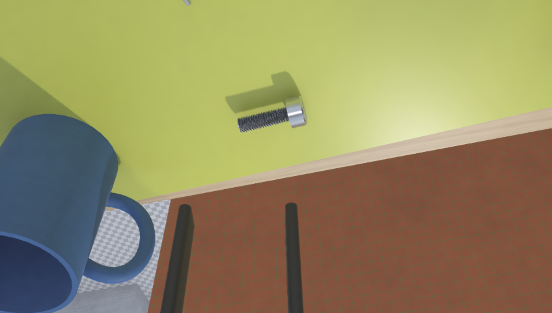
**Question:** I want the one farther from the camera, the bolt at pixel (276, 116) or the spot at pixel (405, 283).
(a) the bolt at pixel (276, 116)
(b) the spot at pixel (405, 283)
**Answer:** b

**Question:** I want the one farther from the camera, the spot at pixel (59, 137) or the spot at pixel (534, 276).
(a) the spot at pixel (59, 137)
(b) the spot at pixel (534, 276)
**Answer:** b

**Question:** I want the one farther from the camera, the mug at pixel (58, 213) or the spot at pixel (522, 106).
(a) the mug at pixel (58, 213)
(b) the spot at pixel (522, 106)
**Answer:** b

